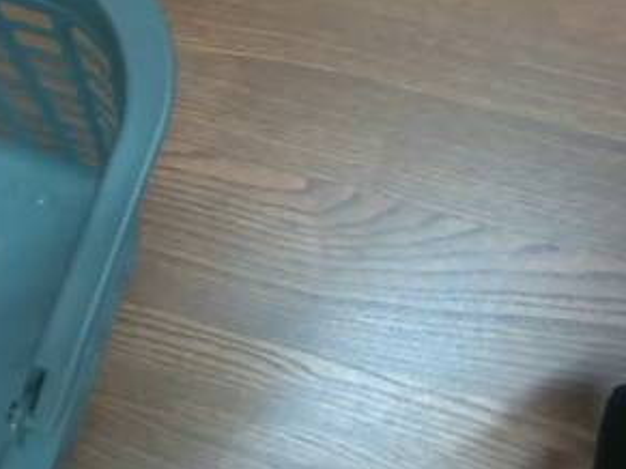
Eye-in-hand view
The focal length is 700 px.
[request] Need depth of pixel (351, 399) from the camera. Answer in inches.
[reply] It's 20 in away.
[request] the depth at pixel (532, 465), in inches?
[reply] 20 in, roughly.
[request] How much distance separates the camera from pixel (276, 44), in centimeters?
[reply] It's roughly 54 cm from the lens.
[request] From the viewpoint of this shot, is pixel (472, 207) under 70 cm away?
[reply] Yep.
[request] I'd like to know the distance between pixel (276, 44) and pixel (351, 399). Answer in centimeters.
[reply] They're about 27 cm apart.
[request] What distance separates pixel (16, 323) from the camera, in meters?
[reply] I'd say 0.47 m.
